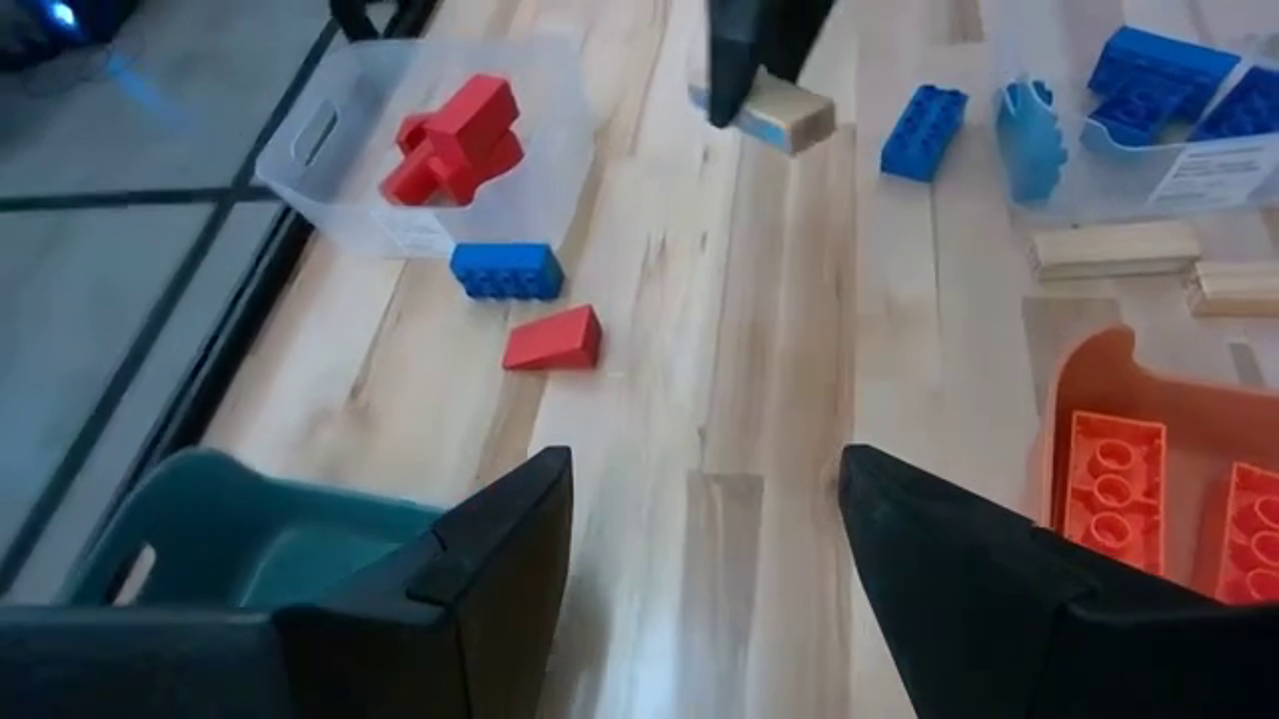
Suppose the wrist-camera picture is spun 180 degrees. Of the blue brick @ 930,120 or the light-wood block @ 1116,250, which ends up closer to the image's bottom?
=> the blue brick
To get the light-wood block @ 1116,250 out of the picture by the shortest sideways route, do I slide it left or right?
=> right
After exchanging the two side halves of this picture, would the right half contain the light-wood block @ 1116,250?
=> no
